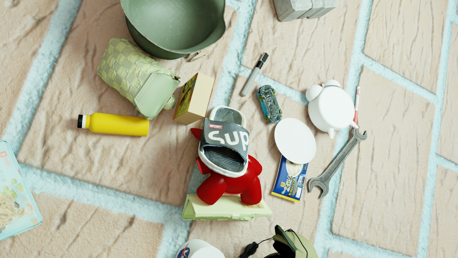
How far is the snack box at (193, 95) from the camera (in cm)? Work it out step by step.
Endpoints: (200, 73), (186, 124)
Real size ≈ 12.1 cm
Apparent size = √((200 − 186)² + (124 − 73)²) = 53 px
Focal length ≈ 330 px
Distance from the camera = focal length × real size / apparent size = 330 × 12.1 / 53 = 75.3 cm
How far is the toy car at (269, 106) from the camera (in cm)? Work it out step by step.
Endpoints: (263, 85), (276, 123)
Real size ≈ 10.6 cm
Apparent size = √((276 − 263)² + (123 − 85)²) = 40 px
Distance from the camera = focal length × real size / apparent size = 330 × 10.6 / 40 = 87.5 cm
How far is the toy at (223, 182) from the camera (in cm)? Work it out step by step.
Endpoints: (202, 130), (202, 201)
Real size ≈ 16.5 cm
Apparent size = 201 − 130 = 71 px
Distance from the camera = focal length × real size / apparent size = 330 × 16.5 / 71 = 76.7 cm
